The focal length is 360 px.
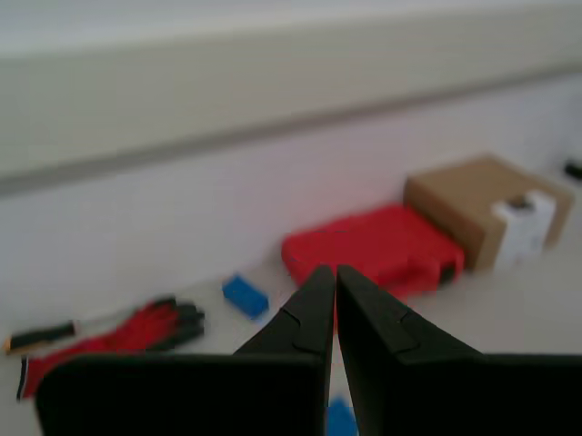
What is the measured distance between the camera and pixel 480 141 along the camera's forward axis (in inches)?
29.30

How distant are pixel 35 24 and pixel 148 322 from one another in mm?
411

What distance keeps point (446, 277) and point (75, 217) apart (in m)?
0.581

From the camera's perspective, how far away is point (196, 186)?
54.5cm

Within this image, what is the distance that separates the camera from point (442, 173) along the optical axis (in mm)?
712

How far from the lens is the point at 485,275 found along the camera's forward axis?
0.641 m

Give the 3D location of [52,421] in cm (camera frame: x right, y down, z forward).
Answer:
(-2.5, 2.1, 3.6)

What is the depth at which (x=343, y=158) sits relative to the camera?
2.051 ft

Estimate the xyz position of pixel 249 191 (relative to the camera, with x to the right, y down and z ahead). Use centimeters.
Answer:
(-8.3, -4.6, 58.7)

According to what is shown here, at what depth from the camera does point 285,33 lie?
18.81 inches

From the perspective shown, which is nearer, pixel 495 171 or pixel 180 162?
pixel 180 162

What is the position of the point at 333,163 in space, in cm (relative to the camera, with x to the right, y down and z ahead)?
(5.8, -9.8, 62.1)

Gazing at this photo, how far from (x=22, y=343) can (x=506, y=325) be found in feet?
2.460

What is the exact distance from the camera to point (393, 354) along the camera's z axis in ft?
0.189

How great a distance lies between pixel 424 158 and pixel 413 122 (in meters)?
0.090

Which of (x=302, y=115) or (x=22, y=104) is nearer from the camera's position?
(x=22, y=104)

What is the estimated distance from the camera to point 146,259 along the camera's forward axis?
1.895 feet

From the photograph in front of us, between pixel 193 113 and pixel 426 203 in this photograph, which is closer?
pixel 193 113

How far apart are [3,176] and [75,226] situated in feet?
0.341

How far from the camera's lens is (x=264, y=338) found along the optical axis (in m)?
0.062

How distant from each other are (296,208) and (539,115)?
0.595 m
